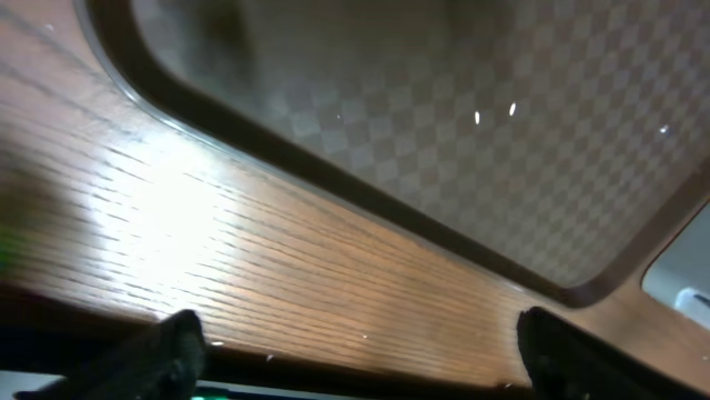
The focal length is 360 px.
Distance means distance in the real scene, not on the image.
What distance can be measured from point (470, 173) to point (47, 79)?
207 millimetres

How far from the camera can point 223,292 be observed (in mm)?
204

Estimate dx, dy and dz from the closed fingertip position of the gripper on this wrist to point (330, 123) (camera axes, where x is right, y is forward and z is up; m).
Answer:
(-0.013, 0.083, 0.072)

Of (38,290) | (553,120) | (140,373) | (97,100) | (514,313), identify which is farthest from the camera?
(514,313)

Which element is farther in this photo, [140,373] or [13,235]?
[13,235]

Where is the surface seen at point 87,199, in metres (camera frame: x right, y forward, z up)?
(-0.121, 0.159, 0.001)

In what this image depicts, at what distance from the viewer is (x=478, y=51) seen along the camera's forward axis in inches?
7.28

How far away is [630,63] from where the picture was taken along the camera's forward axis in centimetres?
22.0

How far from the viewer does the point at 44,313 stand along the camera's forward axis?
177mm

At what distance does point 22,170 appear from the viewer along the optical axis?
0.147 m

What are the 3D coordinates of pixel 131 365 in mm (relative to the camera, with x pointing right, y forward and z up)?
(-45, 70, -32)

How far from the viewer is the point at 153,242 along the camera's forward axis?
7.01 inches

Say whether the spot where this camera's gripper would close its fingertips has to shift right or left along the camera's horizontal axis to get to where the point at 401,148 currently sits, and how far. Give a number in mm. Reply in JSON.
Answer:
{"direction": "right", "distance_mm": 25}

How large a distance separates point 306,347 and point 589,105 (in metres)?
0.242

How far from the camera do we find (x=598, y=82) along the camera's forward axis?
8.62 inches

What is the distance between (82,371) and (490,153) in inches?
8.25

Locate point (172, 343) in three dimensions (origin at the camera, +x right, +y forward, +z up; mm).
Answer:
(-43, 84, -33)

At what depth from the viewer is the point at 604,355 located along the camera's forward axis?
6.8 centimetres

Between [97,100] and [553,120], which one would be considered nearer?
[97,100]

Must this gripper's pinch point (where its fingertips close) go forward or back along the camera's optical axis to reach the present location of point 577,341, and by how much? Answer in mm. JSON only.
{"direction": "back", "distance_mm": 23}

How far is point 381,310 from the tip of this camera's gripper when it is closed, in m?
0.164

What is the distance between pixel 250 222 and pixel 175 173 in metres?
0.043

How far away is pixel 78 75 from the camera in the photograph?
5.43 inches

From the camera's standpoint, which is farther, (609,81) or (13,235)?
(609,81)

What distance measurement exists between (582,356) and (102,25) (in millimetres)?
180

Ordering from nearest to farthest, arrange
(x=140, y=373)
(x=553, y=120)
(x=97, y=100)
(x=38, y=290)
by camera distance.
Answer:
(x=140, y=373) < (x=97, y=100) < (x=38, y=290) < (x=553, y=120)

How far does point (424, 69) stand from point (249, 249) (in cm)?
13.2
